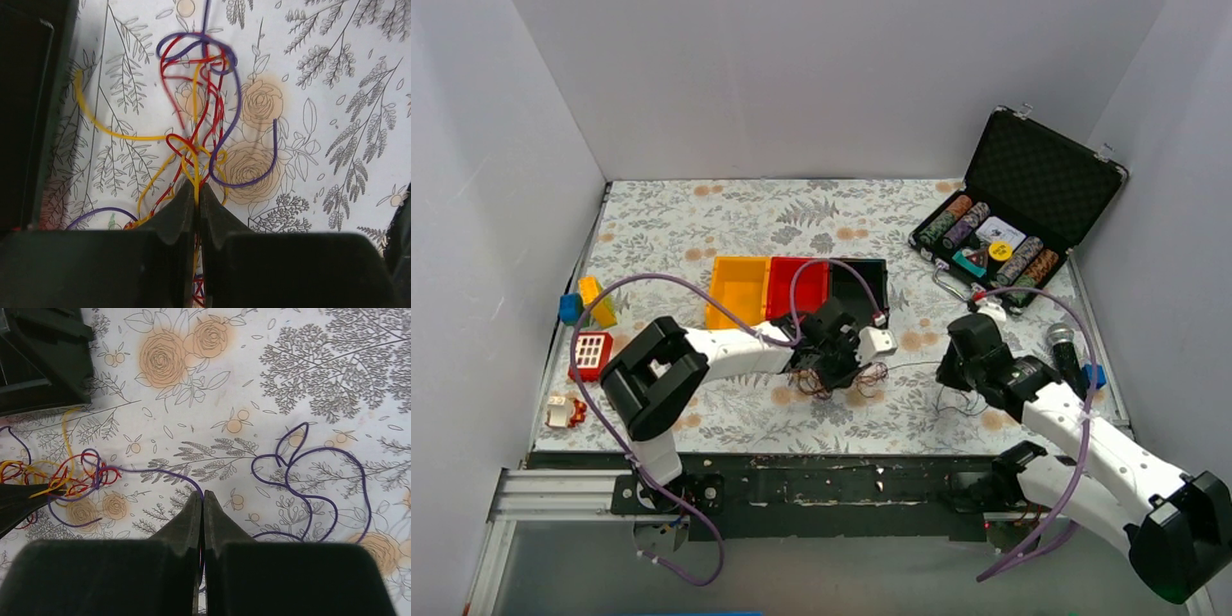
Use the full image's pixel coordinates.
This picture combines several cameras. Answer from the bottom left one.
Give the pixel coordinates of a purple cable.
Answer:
[182,477]

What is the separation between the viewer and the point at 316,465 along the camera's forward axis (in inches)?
7.31

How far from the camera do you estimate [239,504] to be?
0.683 ft

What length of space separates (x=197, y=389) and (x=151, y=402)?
0.04m

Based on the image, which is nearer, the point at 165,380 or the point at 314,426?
the point at 314,426

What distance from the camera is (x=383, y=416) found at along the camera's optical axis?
6.59 inches

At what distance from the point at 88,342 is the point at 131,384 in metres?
0.05

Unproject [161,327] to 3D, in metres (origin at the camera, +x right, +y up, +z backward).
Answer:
(-0.034, 0.107, -0.193)

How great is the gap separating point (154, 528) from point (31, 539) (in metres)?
0.16

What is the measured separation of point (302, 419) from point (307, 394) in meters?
0.02

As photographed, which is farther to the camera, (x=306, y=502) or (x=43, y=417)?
(x=43, y=417)

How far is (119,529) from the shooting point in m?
0.25

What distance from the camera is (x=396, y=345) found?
0.16 m

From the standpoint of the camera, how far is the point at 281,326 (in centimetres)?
17.2

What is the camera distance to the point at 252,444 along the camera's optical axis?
7.67 inches

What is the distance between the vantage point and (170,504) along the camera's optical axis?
8.90 inches

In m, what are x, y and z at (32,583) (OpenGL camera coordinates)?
(-0.021, -0.014, -0.030)

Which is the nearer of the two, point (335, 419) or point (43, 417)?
point (335, 419)
